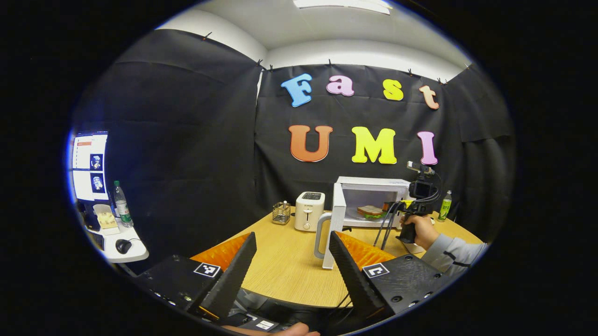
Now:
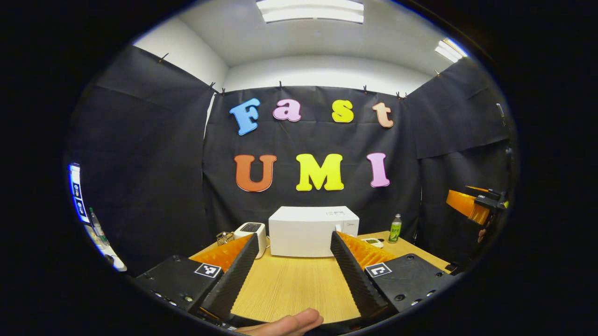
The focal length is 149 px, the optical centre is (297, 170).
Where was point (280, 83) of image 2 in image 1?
[329, 61]
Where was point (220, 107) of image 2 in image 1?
[269, 81]
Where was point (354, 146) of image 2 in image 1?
[405, 123]
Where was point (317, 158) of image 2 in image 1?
[372, 131]
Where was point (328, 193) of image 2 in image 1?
[382, 166]
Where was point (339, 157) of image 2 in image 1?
[392, 132]
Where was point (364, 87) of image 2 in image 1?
[409, 71]
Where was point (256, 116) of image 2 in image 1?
[309, 90]
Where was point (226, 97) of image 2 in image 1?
[275, 73]
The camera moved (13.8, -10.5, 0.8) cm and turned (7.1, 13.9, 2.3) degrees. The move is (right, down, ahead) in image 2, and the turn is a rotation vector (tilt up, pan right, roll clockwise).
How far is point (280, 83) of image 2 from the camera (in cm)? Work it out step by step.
Match in image 1: (329, 61)
Lens distortion: too large to triangulate
Depth ≈ 114.2 cm
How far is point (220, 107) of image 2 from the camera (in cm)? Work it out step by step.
Match in image 1: (269, 81)
Lens distortion: too large to triangulate
Depth ≈ 106.5 cm
